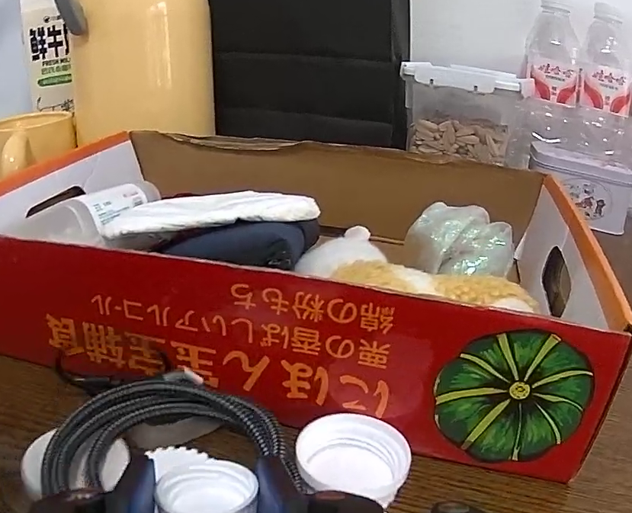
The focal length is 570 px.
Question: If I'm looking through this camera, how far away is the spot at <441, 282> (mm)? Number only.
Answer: 229

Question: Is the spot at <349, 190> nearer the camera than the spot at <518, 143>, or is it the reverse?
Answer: spot at <349, 190>

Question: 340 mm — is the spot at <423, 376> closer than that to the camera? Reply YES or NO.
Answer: YES

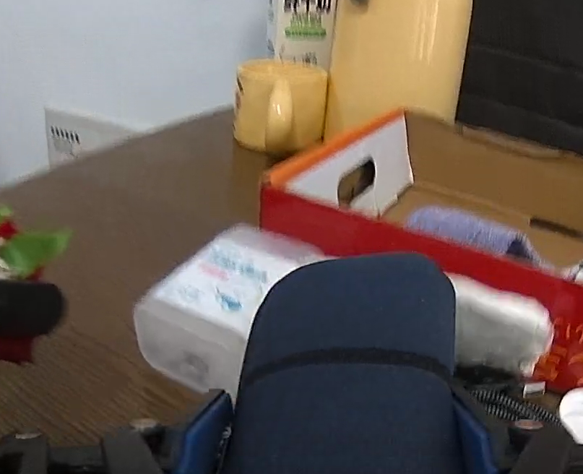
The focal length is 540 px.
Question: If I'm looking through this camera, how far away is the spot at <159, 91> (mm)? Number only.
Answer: 1032

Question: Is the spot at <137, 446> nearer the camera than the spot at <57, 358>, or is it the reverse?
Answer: spot at <137, 446>

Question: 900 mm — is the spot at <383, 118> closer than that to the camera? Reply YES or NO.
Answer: YES

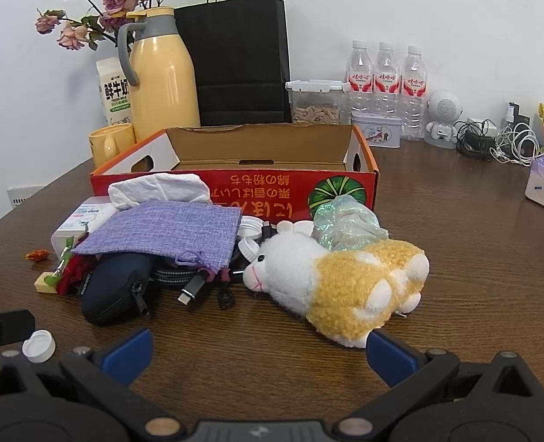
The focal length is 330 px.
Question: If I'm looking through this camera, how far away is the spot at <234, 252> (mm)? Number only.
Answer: 286

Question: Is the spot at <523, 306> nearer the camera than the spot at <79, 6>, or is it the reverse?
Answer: spot at <523, 306>

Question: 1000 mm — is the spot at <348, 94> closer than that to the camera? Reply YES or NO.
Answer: YES

